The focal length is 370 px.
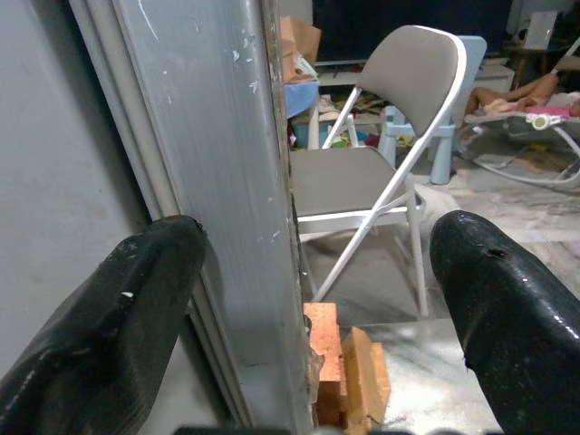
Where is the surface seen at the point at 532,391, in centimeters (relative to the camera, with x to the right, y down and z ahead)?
(4.0, 2.9, 6.1)

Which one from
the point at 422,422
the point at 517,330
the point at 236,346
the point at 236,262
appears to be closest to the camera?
the point at 517,330

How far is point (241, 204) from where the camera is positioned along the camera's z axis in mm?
110

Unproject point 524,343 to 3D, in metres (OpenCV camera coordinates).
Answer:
(0.040, 0.022, 0.063)

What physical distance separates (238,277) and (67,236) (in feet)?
0.171

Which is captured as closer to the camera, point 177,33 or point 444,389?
point 177,33

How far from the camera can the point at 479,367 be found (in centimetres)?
7.6

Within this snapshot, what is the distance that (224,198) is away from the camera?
0.355 ft

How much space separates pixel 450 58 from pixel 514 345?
0.860m

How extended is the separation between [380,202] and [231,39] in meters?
0.811

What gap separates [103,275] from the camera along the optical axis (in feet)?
0.222

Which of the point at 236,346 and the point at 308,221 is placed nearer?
the point at 236,346

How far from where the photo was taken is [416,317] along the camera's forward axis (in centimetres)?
100.0

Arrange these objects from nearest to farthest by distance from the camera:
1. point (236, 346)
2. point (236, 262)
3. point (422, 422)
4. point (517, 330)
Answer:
point (517, 330)
point (236, 262)
point (236, 346)
point (422, 422)

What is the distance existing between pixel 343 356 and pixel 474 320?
3.040 ft

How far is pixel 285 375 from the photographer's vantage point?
14.6 centimetres

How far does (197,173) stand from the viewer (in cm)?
10.4

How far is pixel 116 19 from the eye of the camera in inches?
3.39

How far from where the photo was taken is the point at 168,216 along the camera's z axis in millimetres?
99

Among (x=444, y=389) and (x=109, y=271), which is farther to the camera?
(x=444, y=389)

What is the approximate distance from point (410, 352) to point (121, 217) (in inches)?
39.26

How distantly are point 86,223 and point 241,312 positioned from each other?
0.061 m

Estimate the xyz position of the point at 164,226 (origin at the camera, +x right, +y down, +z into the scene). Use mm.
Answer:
(-30, 2, 87)
